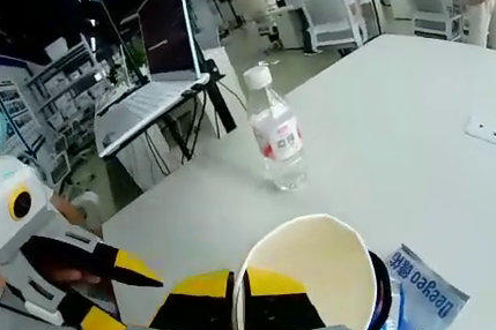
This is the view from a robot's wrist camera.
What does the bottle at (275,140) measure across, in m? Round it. around 0.06 m
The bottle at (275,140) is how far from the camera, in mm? around 290 mm
